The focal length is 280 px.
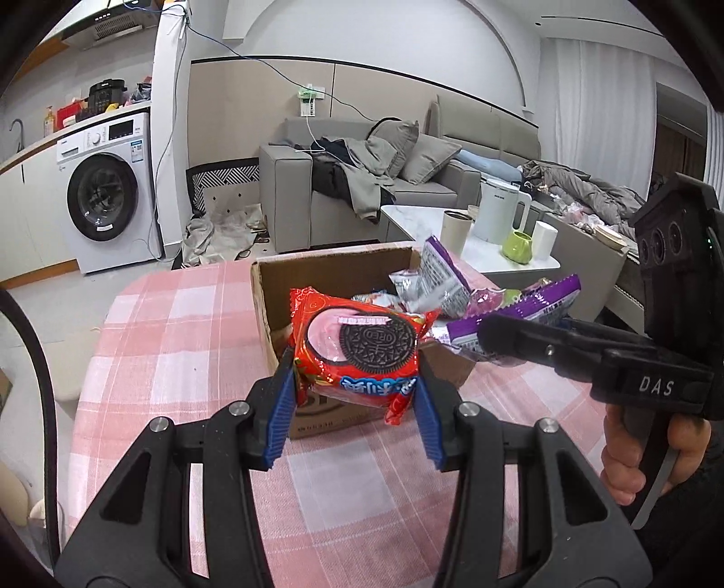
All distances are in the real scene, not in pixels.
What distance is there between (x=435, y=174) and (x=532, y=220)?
1.165 m

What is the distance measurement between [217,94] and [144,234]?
1281mm

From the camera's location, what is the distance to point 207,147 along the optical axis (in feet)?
6.295

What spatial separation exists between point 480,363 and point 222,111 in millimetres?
2476

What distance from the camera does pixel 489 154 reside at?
2816 mm

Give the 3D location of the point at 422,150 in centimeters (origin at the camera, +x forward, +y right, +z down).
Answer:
(211.6, 56.8, -113.1)

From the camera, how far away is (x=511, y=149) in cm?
294.8

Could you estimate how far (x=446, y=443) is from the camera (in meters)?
0.069

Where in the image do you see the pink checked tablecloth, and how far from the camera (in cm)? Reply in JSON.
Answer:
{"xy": [181, 344], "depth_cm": 37.1}

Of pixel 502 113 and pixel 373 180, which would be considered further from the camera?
pixel 502 113

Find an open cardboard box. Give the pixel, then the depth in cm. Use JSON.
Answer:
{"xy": [326, 272], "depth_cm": 39.5}

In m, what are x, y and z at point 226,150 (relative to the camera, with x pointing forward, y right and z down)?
(2.012, -1.113, -1.152)

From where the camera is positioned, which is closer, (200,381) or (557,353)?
(557,353)

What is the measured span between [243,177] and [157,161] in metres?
0.943

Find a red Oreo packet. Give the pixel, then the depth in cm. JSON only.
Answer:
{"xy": [360, 351], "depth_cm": 11.6}

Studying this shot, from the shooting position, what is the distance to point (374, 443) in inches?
11.41

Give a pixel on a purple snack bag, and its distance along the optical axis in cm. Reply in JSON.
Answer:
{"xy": [521, 312], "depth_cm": 16.9}

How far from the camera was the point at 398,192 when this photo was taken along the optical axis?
1.927m

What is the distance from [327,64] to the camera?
190.9cm

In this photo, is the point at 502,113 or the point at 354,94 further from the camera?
the point at 502,113

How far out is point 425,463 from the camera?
0.272 meters
